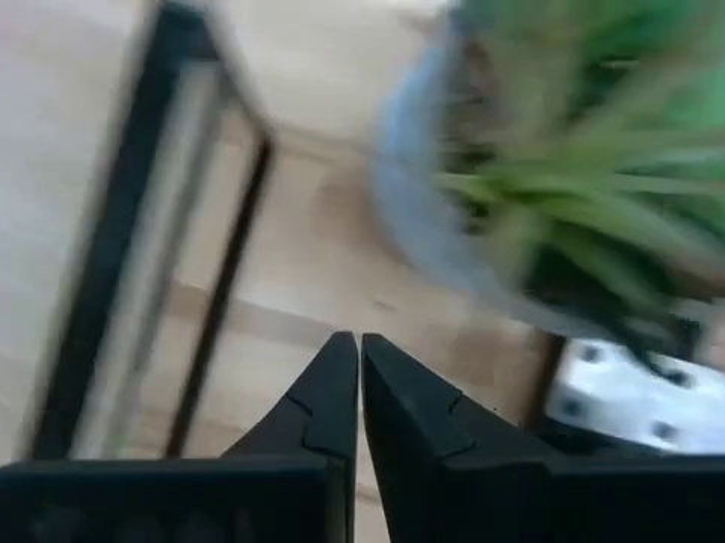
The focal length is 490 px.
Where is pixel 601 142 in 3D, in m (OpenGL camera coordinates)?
(0.071, 0.039, -0.153)

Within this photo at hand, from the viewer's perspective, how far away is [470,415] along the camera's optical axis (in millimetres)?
70

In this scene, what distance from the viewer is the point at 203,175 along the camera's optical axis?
0.269 metres

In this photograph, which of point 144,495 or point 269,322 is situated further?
point 269,322

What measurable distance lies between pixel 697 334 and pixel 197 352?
29.8 cm

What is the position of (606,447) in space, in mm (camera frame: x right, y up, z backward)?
(129, -94, -271)

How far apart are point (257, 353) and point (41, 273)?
0.427ft

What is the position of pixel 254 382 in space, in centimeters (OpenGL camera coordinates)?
(-6.3, -6.5, -28.2)

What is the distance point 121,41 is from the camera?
25.7 centimetres

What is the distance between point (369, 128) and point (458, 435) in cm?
23.7

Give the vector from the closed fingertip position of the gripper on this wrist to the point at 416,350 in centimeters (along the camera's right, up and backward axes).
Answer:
(2.9, -2.8, -18.2)

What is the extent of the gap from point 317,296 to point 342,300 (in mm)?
14

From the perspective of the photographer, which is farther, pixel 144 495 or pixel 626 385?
pixel 626 385

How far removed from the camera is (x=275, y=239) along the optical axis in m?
0.276

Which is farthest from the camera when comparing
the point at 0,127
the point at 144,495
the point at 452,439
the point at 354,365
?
the point at 0,127

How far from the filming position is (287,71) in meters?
0.270

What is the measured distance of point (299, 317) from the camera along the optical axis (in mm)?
282

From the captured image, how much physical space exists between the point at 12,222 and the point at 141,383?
0.116 meters

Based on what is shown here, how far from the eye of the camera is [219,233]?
27.2 cm

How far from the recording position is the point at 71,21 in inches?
9.95

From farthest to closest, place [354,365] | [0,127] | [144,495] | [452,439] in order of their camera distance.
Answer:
[0,127]
[354,365]
[452,439]
[144,495]

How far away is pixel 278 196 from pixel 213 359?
10.1 centimetres

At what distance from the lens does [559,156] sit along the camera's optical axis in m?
0.153

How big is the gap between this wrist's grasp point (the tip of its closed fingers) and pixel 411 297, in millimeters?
181

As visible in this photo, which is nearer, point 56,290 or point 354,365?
point 354,365

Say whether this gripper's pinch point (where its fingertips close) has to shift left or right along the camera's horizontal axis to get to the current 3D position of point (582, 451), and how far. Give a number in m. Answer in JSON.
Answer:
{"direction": "right", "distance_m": 0.113}

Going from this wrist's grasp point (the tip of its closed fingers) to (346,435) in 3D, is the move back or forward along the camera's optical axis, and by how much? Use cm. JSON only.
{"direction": "back", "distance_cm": 4.6}
